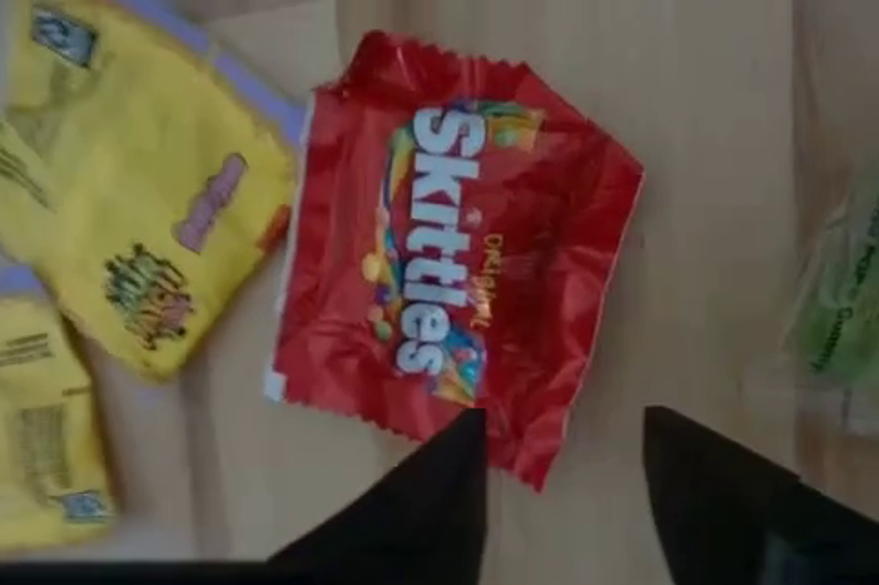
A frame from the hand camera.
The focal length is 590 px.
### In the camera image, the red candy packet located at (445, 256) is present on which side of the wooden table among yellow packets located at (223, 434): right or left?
right

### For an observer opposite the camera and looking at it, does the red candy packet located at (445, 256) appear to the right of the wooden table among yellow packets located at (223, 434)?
no

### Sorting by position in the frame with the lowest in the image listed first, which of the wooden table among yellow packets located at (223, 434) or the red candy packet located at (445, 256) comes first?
the wooden table among yellow packets

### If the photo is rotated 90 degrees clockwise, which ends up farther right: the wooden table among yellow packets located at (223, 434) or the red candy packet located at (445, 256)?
the red candy packet

